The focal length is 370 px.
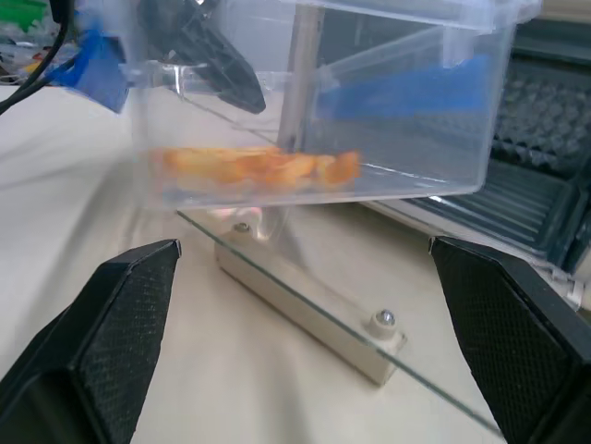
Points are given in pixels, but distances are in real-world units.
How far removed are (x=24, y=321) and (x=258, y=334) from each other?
0.128m

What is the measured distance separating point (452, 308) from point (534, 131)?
1.228ft

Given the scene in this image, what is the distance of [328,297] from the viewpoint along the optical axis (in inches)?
7.68

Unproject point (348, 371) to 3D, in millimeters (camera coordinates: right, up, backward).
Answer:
(30, -78, -189)

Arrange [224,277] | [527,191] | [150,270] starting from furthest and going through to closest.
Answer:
[527,191], [224,277], [150,270]

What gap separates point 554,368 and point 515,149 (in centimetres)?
40.9

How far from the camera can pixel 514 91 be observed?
0.373 meters

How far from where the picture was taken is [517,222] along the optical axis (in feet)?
0.972

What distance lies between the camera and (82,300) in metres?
0.064

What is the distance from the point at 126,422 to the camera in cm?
6.7

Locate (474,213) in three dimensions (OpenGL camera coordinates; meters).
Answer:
(0.152, 0.007, -0.300)

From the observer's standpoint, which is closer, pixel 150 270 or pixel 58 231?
pixel 150 270

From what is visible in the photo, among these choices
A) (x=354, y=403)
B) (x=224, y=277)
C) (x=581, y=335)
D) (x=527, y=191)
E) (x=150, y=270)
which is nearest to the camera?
(x=581, y=335)

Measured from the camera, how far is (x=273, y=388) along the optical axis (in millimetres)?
177

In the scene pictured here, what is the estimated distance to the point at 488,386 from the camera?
0.238 ft

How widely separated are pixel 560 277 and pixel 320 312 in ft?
0.553

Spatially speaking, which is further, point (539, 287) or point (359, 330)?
point (359, 330)

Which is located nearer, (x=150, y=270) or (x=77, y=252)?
(x=150, y=270)

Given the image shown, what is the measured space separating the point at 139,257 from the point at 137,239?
0.703ft

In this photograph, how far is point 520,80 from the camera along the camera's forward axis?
0.359 metres

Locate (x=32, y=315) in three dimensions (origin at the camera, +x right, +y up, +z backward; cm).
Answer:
(-14.4, -5.3, -20.2)

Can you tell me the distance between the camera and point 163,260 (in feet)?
0.293
